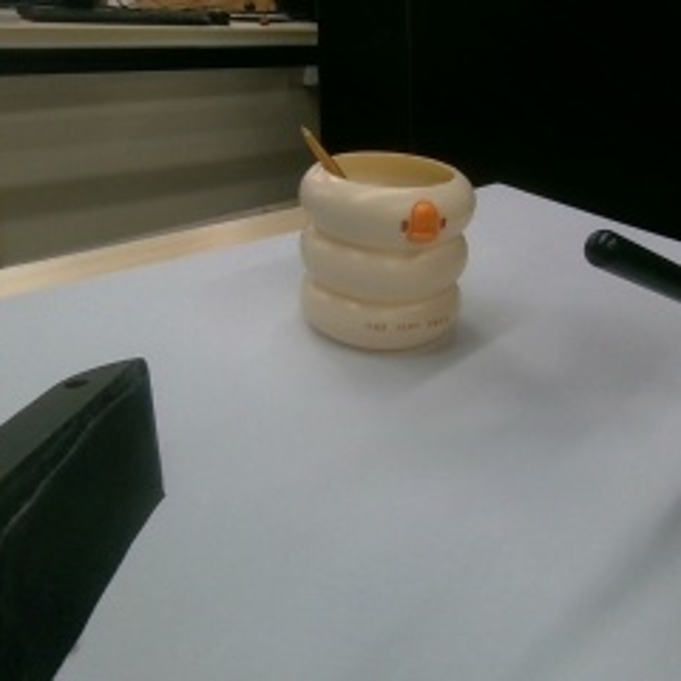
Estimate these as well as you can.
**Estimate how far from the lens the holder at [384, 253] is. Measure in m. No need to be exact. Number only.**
0.34

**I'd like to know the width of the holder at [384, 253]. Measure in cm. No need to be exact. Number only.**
10

